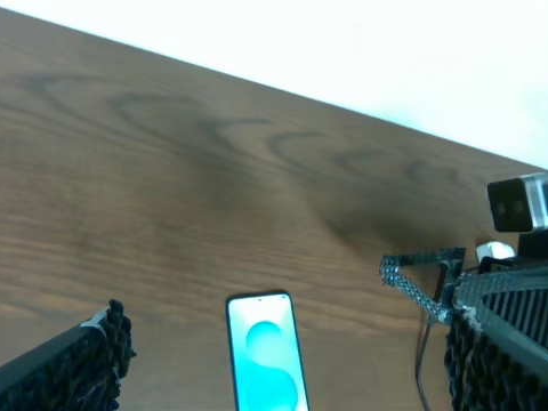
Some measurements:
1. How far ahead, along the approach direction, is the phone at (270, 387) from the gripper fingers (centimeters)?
18.7 cm
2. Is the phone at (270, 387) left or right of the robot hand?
left
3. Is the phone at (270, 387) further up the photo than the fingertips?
no
